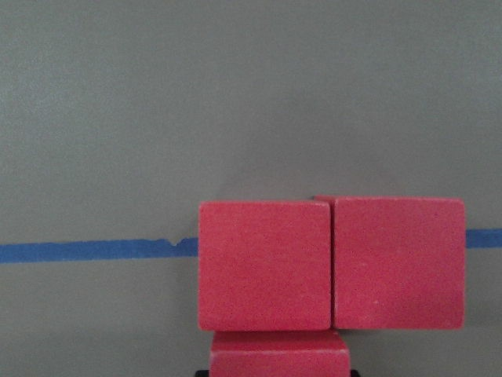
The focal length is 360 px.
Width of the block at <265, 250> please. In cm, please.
5.0

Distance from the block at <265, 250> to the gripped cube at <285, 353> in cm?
3.7

